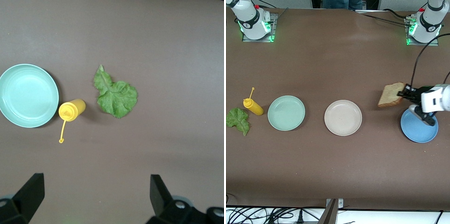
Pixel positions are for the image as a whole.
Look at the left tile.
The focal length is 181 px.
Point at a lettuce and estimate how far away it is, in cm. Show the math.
Location: (116, 95)
Edge pixels: (94, 82), (131, 108)
Size in the image = sqrt((131 - 94)^2 + (108 - 82)^2) = 45 px
Real size: about 14.5 cm
Distance from the camera = focal length * real size / size in the image = 181 * 14.5 / 45 = 58.3 cm
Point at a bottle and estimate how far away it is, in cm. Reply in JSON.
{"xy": [71, 112], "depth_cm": 43.1}
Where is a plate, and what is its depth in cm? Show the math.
Location: (27, 95)
Edge pixels: (27, 64), (27, 127)
Size in the image = 127 - 64 = 63 px
Real size: about 19.7 cm
Distance from the camera = focal length * real size / size in the image = 181 * 19.7 / 63 = 56.6 cm
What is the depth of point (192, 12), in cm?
52.3
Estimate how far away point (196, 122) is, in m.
0.577
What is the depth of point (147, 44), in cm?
54.2
